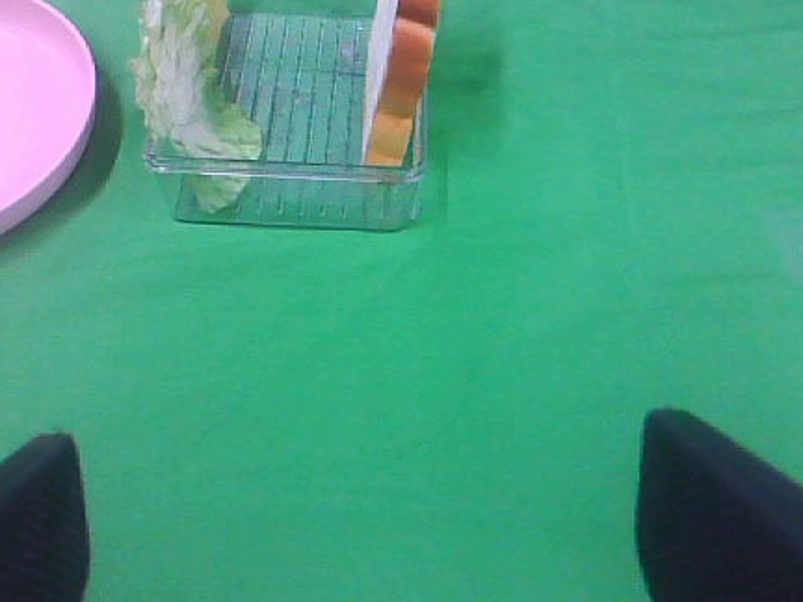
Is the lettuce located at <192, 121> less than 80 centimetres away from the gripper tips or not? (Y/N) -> Y
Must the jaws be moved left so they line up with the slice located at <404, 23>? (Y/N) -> N
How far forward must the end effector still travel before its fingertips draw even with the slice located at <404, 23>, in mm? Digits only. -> 318
